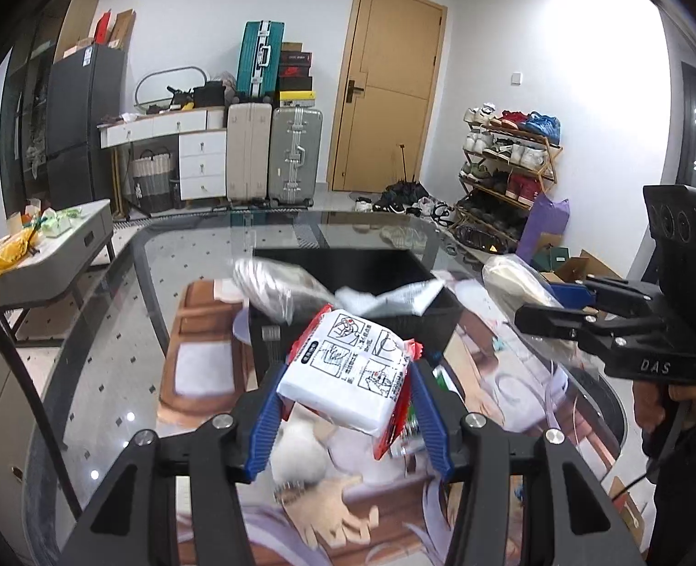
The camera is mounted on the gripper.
In this picture, how far from the camera is point (x=308, y=127)? Roughly is fine.
Answer:
approximately 1.7 metres
am i right that point (x=470, y=313) is further from camera than point (x=434, y=60)
Answer yes or no.
Answer:
no
Point (x=282, y=152) — depth? Roughly is fine.
Answer:
approximately 1.8 metres
